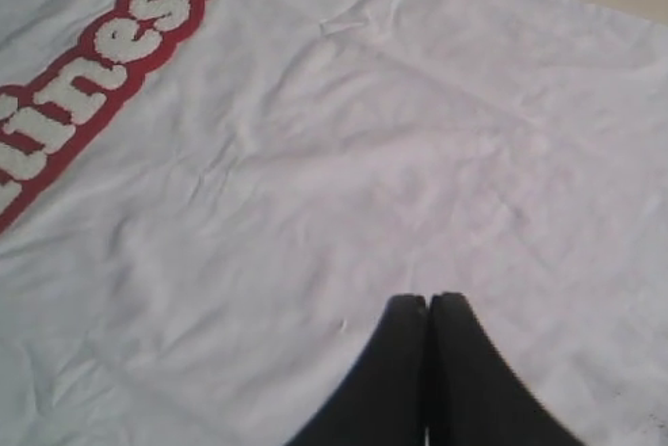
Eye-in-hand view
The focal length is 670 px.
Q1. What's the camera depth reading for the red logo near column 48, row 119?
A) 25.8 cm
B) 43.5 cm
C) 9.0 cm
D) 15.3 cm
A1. B

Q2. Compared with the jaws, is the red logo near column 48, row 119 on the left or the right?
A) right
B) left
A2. B

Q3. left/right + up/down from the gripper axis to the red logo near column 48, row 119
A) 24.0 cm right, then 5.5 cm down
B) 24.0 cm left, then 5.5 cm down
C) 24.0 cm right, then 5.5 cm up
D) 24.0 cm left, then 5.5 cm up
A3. B

